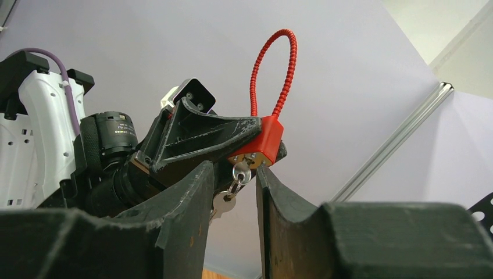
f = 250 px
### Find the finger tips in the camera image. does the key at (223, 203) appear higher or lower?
In the camera image, the key at (223, 203) appears lower than the finger tips.

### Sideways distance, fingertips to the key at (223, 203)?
Roughly 1.0 centimeters left for the key at (223, 203).

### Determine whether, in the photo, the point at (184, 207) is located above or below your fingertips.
In the photo, the point at (184, 207) is below the fingertips.

